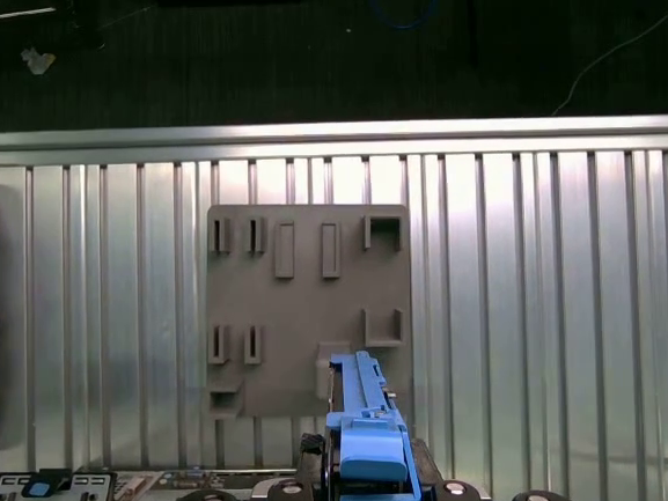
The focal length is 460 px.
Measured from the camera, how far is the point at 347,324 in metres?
0.462

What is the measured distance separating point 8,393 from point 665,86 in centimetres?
167.5

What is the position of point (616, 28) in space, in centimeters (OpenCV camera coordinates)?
(82.1, -64.6, 132.9)

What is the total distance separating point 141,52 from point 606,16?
1345 millimetres

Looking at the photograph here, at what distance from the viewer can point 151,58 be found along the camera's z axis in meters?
1.314

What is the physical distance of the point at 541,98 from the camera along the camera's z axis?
1314 millimetres

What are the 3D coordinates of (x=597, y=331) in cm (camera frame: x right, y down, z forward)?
(27.8, 8.5, 47.5)

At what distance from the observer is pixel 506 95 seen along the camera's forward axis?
1313 mm

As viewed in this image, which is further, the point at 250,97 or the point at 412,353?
the point at 250,97

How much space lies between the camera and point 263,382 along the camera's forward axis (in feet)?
1.507

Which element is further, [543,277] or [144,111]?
[144,111]

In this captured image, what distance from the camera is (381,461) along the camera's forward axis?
0.114m

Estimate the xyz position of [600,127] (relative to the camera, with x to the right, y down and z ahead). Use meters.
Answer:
(0.280, -0.129, 0.480)

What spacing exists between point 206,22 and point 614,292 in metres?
1.278

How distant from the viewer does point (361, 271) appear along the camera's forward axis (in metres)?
0.466

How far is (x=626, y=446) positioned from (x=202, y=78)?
1290 millimetres

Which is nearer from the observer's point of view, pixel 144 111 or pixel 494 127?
pixel 494 127

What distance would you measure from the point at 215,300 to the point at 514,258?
0.313 metres

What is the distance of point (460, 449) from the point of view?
469 millimetres

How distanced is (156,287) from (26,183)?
0.584ft

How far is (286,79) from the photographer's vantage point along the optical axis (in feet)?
4.310
